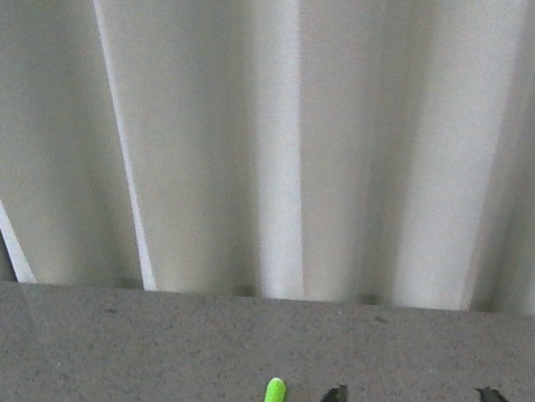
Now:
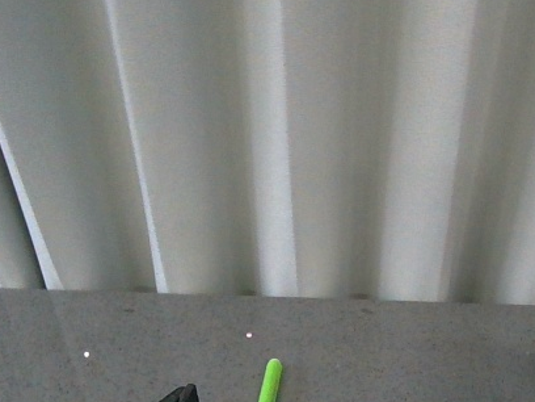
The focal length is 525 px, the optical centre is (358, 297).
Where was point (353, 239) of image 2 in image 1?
[368, 238]
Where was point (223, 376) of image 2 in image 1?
[217, 397]
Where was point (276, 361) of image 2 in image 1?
[278, 381]
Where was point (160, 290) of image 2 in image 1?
[147, 288]
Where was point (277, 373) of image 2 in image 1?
[279, 396]
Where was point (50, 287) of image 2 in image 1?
[21, 279]
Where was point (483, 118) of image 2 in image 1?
[526, 106]
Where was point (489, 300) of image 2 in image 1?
[516, 310]
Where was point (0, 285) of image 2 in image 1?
out of view
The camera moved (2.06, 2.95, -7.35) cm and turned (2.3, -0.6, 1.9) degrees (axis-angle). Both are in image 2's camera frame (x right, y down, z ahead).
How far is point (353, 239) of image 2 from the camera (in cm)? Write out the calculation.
In image 1: (368, 238)
Lens distortion: small
With the camera's turn undone = (368, 238) rotated by (-2.3, 0.6, -1.9) degrees = (372, 259)
Disparity in y = 259 - 239 = 20 px
Pixels from centre = 259 - 297 = -38 px
Depth = (focal length * move down - pixels from centre * move ahead) / disparity = (525 * 2.95 - (-38) * (-7.35)) / 20 = (1548.75 - 279.3) / 20 = 1269.45 / 20 = 63.5 cm
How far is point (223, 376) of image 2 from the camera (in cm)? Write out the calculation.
In image 1: (217, 397)
Lens distortion: small
With the camera's turn undone = (217, 397) rotated by (-2.3, 0.6, -1.9) degrees = (225, 423)
Disparity in y = 423 - 376 = 47 px
Pixels from centre = 423 - 297 = 126 px
Depth = (focal length * move down - pixels from centre * move ahead) / disparity = (525 * 2.95 - 126 * (-7.35)) / 47 = (1548.75 - (-926.1)) / 47 = 2474.85 / 47 = 52.7 cm
